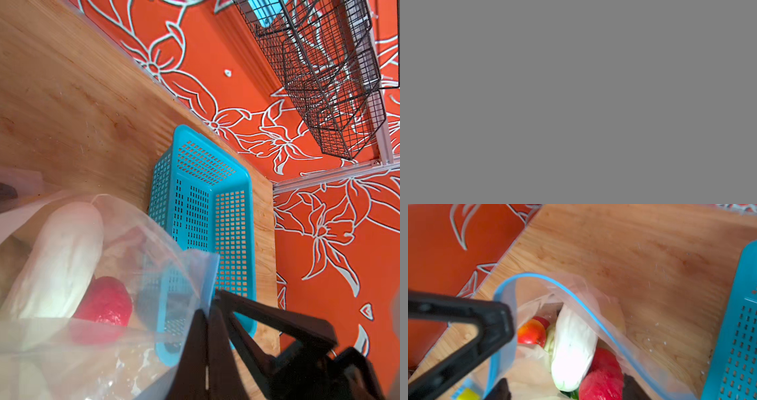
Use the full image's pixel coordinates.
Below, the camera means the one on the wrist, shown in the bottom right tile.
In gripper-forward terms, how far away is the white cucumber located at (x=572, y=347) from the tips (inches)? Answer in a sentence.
The forward offset of the white cucumber located at (x=572, y=347) from the gripper's fingertips along the gripper's axis is 3.8 in.
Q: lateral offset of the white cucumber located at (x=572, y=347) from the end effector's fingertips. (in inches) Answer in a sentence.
The left/right gap between the gripper fingers and the white cucumber located at (x=572, y=347) measures 0.4 in right.
